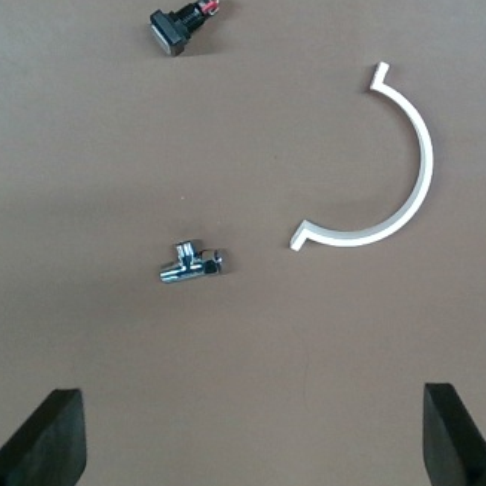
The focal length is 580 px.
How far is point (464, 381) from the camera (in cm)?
59.1
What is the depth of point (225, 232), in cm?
57.1
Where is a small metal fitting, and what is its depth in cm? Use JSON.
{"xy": [190, 265], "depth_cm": 56.1}
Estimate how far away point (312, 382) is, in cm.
59.4
